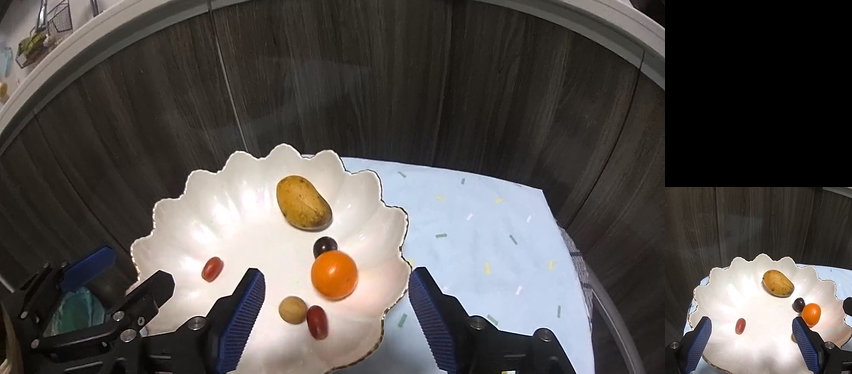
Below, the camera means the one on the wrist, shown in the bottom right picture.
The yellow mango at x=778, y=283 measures 2.0 in across.
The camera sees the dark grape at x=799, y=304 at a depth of 10.3 in.
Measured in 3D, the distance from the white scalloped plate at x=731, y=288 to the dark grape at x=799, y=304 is 5.8 in.
